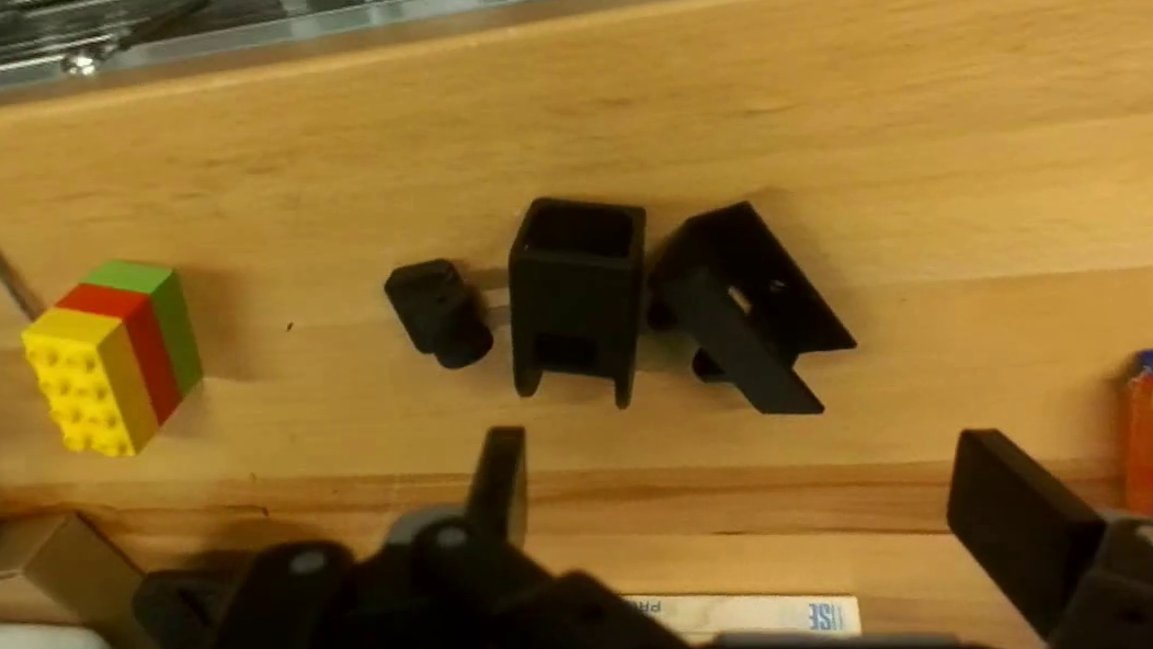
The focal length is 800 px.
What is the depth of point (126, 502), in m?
0.48
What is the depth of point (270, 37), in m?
0.34
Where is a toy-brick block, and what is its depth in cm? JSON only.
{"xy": [82, 359], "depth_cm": 32.2}
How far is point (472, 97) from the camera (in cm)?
29.3
